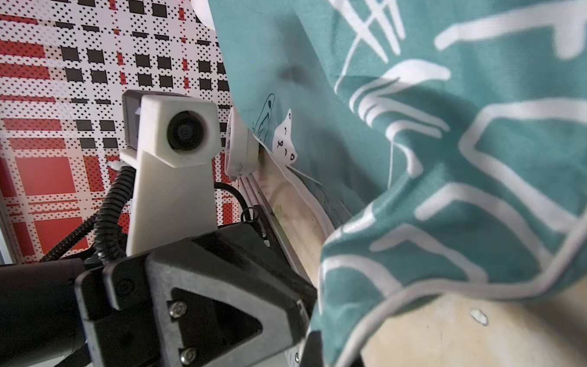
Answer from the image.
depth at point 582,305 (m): 0.072
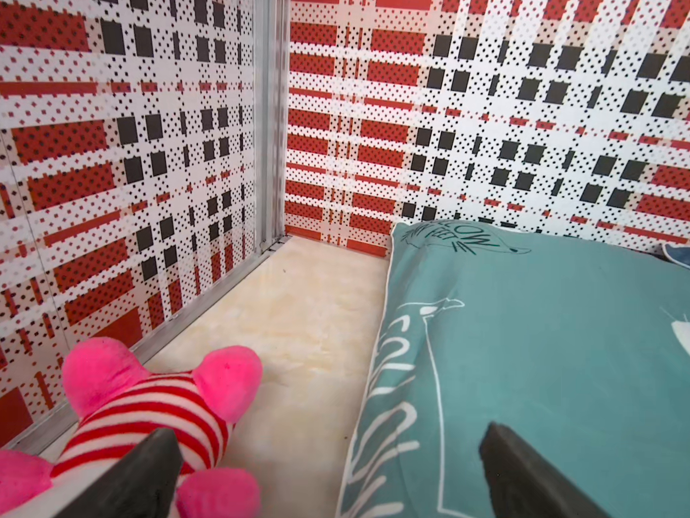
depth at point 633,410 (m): 0.204
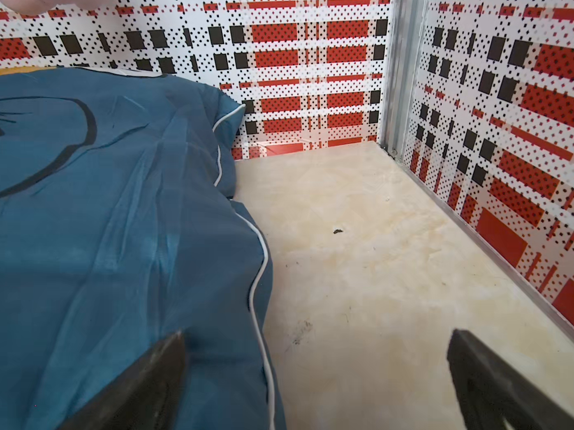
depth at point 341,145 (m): 0.525
